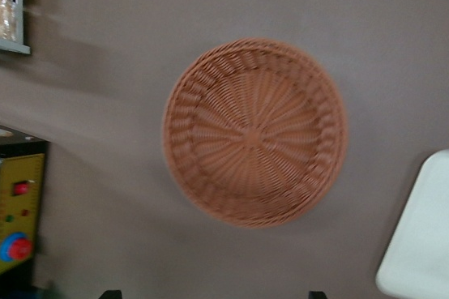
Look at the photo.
**Does a 40 cm opening suffice to grasp the basket across its width?**
yes

